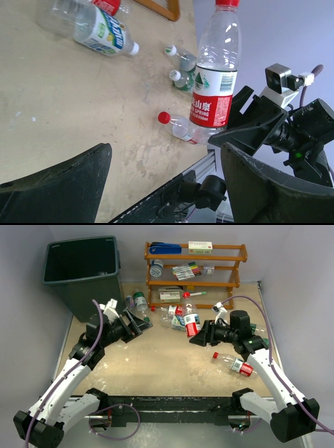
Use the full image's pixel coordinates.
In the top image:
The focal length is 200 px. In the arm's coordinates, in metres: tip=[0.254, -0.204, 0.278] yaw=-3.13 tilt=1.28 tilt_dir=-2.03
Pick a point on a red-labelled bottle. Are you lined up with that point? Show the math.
Red-labelled bottle: at (215, 79)
Spot straight below the gripper: (17, 147)
Gap right in the picture ≈ 0.132 m
Gap up in the picture ≈ 0.095 m
Picture right, in the arm's axes = (cos(yaw), sin(yaw)) = (cos(-3.13), sin(-3.13)) = (-1.000, -0.012)
Picture up, in the arm's axes = (-sin(yaw), cos(yaw)) = (0.012, -1.000)
Move = gap right × picture right + gap up × picture up = 0.132 × (-1.000, -0.012) + 0.095 × (0.012, -1.000) = (-0.131, -0.097) m
Target = tip + move = (0.254, -0.204) + (-0.131, -0.097) = (0.123, -0.301) m
Length of the move = √((-0.131)² + (-0.097)²) = 0.163 m
Lined up (within 0.02 m)? 0.163 ≥ 0.02, so no
